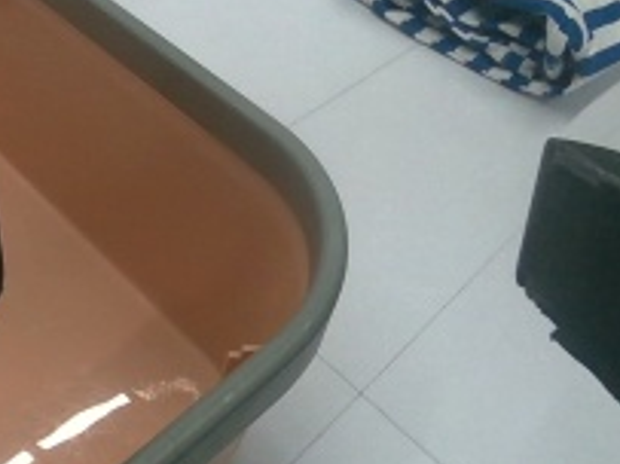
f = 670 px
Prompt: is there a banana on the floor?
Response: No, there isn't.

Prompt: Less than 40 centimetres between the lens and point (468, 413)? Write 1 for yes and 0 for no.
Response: 1

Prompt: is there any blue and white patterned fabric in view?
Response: Yes, there is.

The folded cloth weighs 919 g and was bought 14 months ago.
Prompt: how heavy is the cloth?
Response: 919 g

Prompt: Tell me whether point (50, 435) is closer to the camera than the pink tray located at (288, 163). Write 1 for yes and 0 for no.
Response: 0

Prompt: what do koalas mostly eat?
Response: Koalas mostly eat eucalyptus leaves.

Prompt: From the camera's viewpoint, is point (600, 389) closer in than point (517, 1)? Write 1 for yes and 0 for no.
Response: 1

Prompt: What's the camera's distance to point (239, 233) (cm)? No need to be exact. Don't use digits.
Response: fifteen centimetres

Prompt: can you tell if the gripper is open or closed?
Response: No, not enough of the gripper is in view to tell if it's open or closed.

